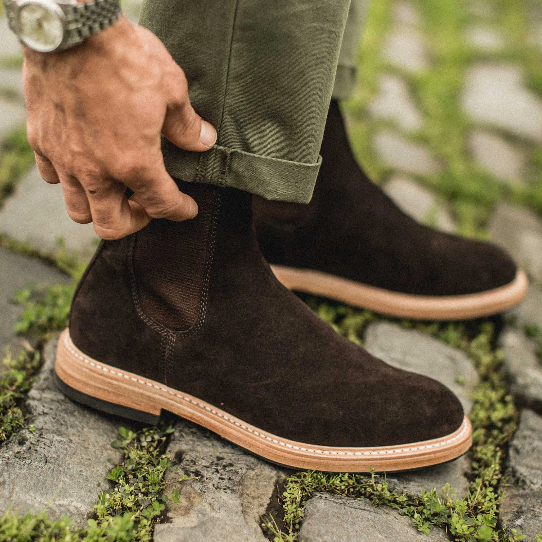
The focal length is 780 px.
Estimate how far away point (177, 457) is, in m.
0.546
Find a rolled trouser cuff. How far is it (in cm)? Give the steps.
Location: (244, 172)
Edge pixels: (164, 158), (314, 184)
Size in pixels = sqrt((314 - 164)^2 + (184 - 158)^2) = 152 px
Real size ≈ 9.5 cm
Depth = focal length * real size / size in pixels = 780 * 9.5 / 152 = 48.8 cm
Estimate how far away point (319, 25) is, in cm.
46.6
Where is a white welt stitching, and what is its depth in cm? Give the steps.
Location: (262, 434)
Edge pixels: (66, 347), (459, 437)
Size in pixels = sqrt((459 - 66)^2 + (437 - 347)^2) = 403 px
Real size ≈ 28.8 cm
Depth = focal length * real size / size in pixels = 780 * 28.8 / 403 = 55.7 cm
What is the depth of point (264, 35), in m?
0.461
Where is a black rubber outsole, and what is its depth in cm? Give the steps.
Location: (156, 419)
Edge pixels: (55, 383), (462, 455)
Size in pixels = sqrt((462 - 55)^2 + (455 - 383)^2) = 413 px
Real size ≈ 29.9 cm
Depth = focal length * real size / size in pixels = 780 * 29.9 / 413 = 56.5 cm
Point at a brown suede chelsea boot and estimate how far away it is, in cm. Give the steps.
Location: (240, 351)
Edge pixels: (84, 276), (458, 455)
Size in pixels = sqrt((458 - 84)^2 + (455 - 276)^2) = 415 px
Real size ≈ 29.1 cm
Depth = focal length * real size / size in pixels = 780 * 29.1 / 415 = 54.7 cm
